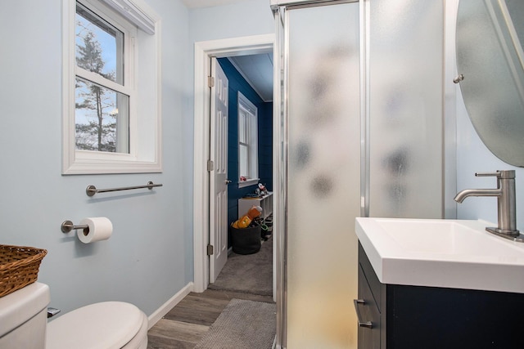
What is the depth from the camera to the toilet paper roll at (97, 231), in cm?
122.8
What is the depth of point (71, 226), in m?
1.195
